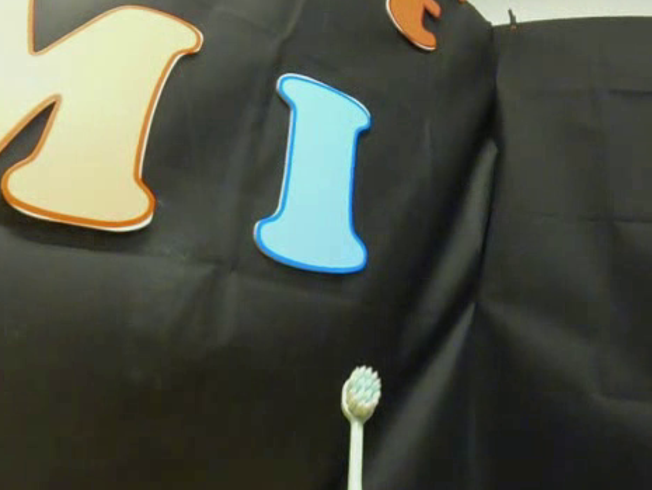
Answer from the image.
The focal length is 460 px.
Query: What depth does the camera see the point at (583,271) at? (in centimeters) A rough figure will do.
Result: 68 cm
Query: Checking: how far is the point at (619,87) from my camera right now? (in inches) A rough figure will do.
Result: 29 in
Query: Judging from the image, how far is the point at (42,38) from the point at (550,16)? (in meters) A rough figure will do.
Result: 1.14 m
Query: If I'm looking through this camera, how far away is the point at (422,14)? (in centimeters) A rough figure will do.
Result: 78 cm
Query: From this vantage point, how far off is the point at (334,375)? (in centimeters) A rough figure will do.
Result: 52 cm
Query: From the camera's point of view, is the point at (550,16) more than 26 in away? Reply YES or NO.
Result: YES
